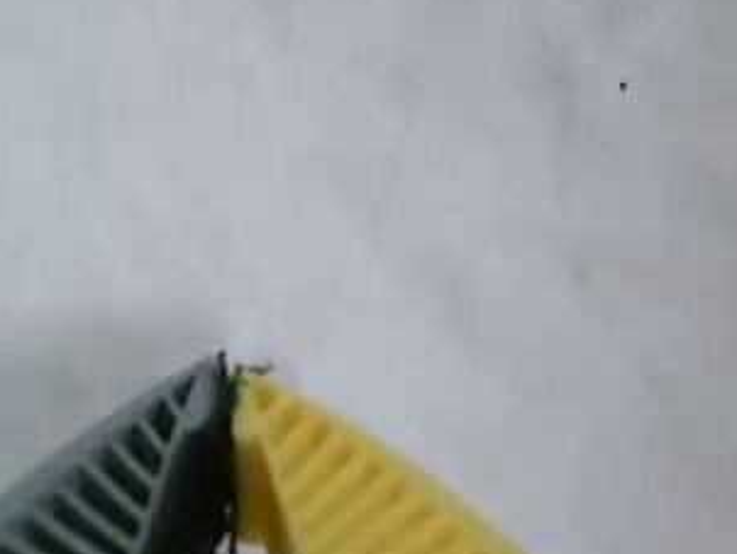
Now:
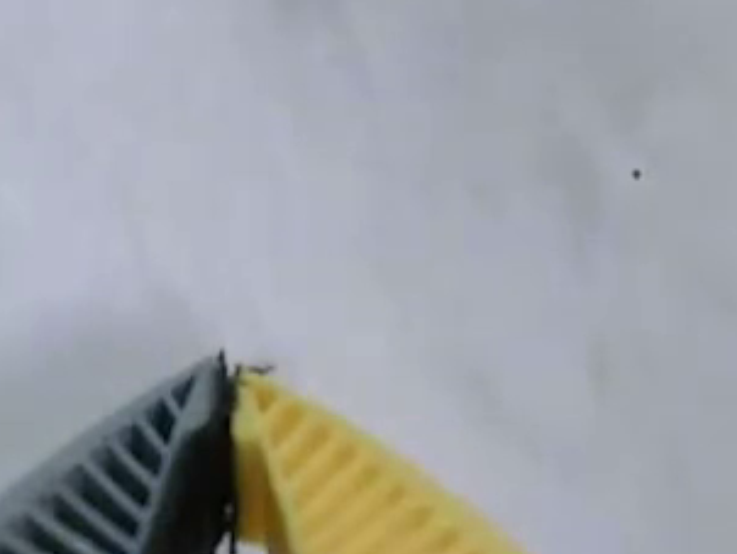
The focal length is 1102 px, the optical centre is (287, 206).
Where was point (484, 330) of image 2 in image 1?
[468, 257]
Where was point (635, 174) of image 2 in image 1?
[622, 87]
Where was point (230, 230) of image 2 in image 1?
[201, 160]
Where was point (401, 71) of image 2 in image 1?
out of view
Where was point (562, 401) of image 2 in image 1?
[549, 328]
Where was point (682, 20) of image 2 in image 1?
out of view
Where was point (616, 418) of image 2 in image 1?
[605, 344]
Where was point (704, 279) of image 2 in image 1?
[695, 198]
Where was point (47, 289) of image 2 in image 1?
[11, 227]
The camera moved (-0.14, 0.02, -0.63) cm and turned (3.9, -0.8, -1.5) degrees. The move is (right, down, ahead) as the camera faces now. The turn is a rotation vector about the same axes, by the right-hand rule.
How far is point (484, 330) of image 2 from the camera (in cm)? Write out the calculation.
Match in image 1: (468, 257)
Lens distortion: small
With the camera's turn undone = (468, 257) rotated by (-3.9, 0.8, 1.5) degrees = (483, 338)
Parallax in y = 338 − 330 = 8 px, too small to triangulate
Depth by eye ≈ 13.7 cm
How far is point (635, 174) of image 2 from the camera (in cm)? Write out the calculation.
Match in image 1: (622, 87)
Lens distortion: small
With the camera's turn undone = (622, 87) rotated by (-3.9, 0.8, 1.5) degrees = (639, 171)
Parallax in x = 639 − 635 = 4 px, too small to triangulate
Depth by eye ≈ 13.9 cm
